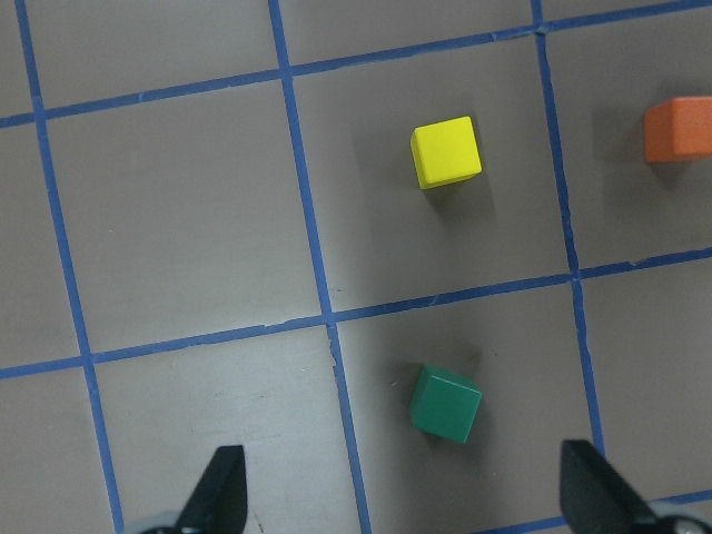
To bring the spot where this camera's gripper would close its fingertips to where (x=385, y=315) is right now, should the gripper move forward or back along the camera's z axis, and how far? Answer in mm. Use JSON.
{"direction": "forward", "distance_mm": 339}

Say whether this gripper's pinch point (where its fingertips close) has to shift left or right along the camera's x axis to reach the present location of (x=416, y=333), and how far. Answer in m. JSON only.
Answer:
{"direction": "right", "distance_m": 0.042}

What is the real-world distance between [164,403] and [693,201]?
550 millimetres

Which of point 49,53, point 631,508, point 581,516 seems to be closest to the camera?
point 631,508

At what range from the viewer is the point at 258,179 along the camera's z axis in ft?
1.618

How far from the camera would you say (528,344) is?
50.1cm

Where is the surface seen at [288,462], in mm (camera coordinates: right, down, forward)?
(-71, 193, 506)

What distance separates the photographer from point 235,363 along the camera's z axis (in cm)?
50.1

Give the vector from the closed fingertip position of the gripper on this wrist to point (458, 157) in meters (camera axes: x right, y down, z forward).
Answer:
(0.073, -0.152, 0.285)

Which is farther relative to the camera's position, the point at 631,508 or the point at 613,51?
the point at 613,51

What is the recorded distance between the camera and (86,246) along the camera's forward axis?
0.496m

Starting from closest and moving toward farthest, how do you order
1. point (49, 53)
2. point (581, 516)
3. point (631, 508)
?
point (631, 508)
point (581, 516)
point (49, 53)

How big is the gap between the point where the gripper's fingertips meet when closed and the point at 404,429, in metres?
0.360

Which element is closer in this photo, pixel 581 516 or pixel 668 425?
pixel 581 516

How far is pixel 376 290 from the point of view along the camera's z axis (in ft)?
1.634

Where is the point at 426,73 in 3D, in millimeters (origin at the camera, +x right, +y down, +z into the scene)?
(62, -182, 489)

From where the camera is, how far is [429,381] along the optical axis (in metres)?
0.457

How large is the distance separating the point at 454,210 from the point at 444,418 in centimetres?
19.3

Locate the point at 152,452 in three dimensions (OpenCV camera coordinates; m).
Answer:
(-0.204, 0.183, 0.505)

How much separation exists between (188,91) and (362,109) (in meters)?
0.166

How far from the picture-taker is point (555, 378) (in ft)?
1.649

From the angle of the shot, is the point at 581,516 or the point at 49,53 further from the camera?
the point at 49,53

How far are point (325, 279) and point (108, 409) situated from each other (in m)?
0.248

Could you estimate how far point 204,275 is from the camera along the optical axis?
497mm

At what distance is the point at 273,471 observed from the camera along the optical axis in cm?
50.6

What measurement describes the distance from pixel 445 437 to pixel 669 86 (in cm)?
39.4

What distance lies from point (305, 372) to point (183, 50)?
12.94 inches
